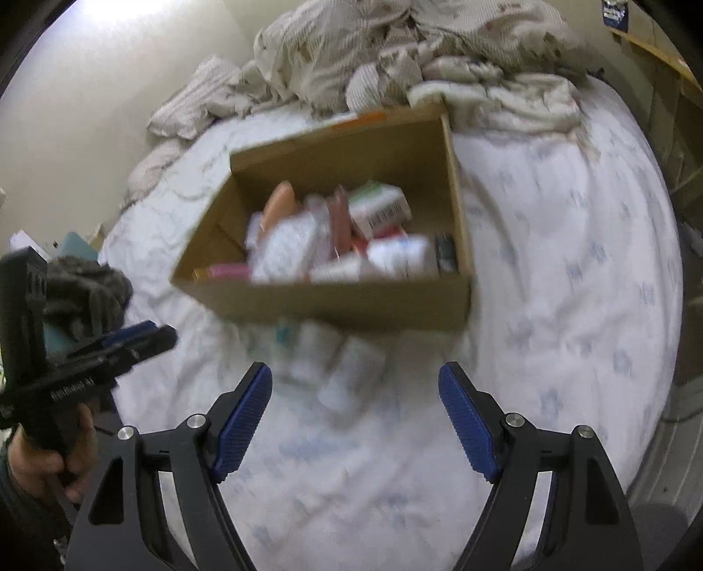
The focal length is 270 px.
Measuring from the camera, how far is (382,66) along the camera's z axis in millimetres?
401

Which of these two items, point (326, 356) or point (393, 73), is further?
point (393, 73)

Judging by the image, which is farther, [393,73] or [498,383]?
[393,73]

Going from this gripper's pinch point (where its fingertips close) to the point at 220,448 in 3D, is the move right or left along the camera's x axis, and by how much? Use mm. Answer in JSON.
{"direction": "left", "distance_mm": 40}

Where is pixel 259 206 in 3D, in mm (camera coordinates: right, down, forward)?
(-139, -129, 373)

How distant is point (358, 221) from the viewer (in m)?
0.252

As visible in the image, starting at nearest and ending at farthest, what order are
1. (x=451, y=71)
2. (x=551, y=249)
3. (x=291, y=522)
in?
(x=291, y=522), (x=551, y=249), (x=451, y=71)

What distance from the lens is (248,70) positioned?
82.6 cm

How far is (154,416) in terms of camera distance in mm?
269

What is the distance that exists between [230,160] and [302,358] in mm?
292

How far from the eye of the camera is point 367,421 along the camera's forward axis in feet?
0.673

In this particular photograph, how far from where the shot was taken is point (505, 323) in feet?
0.669

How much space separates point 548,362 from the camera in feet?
0.563

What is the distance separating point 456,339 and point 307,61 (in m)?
0.692

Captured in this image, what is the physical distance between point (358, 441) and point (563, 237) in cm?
27.6

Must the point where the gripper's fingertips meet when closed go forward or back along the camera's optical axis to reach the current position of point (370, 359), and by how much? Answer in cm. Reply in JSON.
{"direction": "forward", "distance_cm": 7.8}

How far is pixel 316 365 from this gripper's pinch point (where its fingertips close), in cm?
9.6

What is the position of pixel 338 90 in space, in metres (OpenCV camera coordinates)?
(-0.032, -0.450, 0.479)

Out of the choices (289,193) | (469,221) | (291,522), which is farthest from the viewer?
(289,193)

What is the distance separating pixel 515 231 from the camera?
23.6cm

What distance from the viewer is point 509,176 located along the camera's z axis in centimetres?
26.3

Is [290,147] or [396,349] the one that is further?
[290,147]

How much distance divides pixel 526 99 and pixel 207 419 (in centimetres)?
56.4

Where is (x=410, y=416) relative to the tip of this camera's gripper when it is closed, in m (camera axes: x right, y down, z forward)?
(0.044, 0.062, 0.067)

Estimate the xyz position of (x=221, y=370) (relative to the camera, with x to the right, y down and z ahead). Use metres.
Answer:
(-0.151, 0.090, 0.276)

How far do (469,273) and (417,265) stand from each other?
63 mm

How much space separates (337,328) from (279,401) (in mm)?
91
